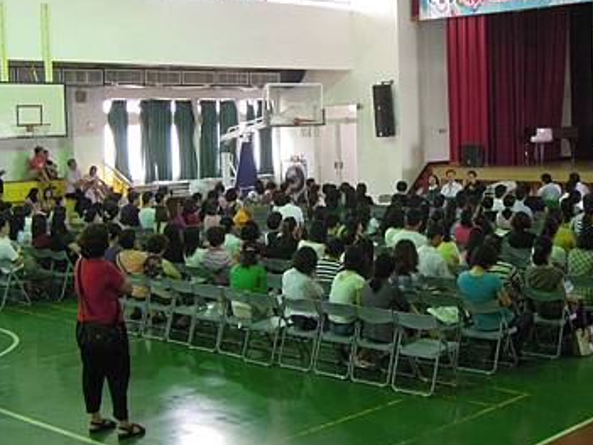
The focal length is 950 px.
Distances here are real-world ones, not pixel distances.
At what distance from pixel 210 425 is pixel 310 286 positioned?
168cm

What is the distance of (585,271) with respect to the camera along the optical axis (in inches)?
331

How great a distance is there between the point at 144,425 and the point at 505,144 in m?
15.5

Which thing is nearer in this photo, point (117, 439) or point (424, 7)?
point (117, 439)

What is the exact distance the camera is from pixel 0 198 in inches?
685

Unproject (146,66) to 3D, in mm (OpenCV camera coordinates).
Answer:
(-3030, -3146, 19338)

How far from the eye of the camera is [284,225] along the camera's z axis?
10.5 m

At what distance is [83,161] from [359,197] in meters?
8.66

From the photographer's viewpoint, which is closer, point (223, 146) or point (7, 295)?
point (7, 295)

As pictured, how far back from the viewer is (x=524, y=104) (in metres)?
21.0

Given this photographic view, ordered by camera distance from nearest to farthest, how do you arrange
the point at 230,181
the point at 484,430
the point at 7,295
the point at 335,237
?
the point at 484,430 → the point at 335,237 → the point at 7,295 → the point at 230,181

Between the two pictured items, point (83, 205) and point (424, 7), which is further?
point (424, 7)

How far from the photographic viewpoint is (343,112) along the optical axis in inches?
853

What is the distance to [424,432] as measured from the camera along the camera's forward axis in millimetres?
6196

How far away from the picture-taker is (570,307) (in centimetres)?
799

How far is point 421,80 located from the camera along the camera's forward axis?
21.1m

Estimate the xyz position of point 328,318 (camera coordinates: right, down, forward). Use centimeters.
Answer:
(27, 81, 802)

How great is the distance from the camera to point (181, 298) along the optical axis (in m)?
9.75

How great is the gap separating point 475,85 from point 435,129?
1.62 metres

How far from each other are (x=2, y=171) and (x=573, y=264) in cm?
1290

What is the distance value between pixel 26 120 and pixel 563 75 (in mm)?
11906

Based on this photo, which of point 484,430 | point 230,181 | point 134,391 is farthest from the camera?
point 230,181

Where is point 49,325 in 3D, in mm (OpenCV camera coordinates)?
(-2576, 1075, 10234)
